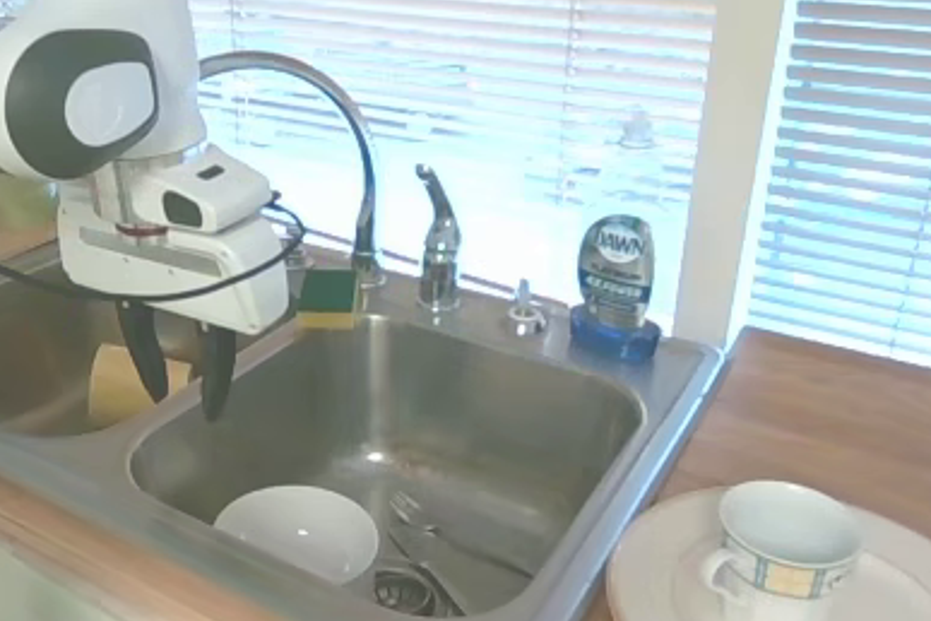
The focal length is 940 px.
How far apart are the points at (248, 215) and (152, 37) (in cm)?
12.8
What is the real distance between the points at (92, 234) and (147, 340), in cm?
9.6
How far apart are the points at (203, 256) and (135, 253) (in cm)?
7.0
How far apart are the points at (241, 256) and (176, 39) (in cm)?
14.4
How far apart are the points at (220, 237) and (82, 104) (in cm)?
13.3
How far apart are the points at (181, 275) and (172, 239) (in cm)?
3.6
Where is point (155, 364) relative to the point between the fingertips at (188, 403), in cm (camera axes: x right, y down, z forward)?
-2.8, -3.0, 0.7
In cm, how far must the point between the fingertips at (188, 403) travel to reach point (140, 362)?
5.0
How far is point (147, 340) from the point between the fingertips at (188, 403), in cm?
6.0
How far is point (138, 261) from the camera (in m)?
0.69
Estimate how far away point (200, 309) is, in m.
0.67
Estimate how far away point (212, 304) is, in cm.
65.9
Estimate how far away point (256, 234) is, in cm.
63.8
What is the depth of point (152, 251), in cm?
67.9
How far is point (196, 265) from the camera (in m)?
0.66
